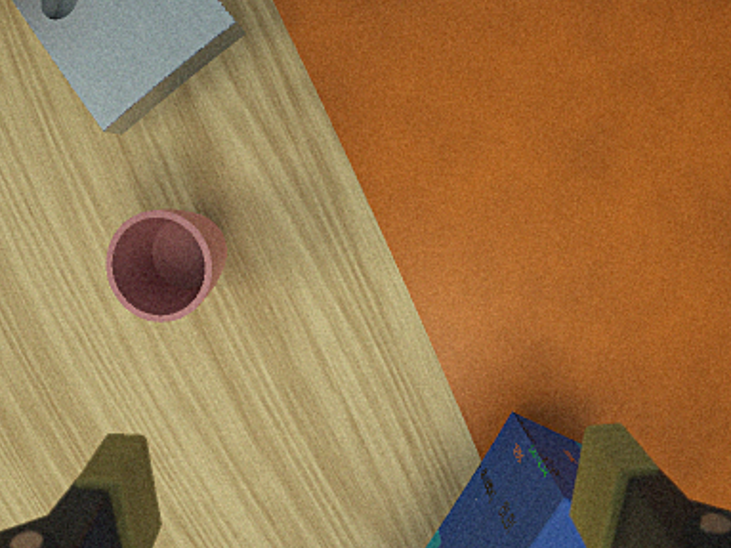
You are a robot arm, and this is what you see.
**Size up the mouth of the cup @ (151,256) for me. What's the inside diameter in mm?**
about 41 millimeters

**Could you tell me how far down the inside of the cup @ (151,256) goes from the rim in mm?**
about 43 millimeters

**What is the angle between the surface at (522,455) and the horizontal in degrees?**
about 90°

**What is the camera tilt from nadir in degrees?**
about 9°

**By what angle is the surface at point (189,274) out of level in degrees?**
about 0°

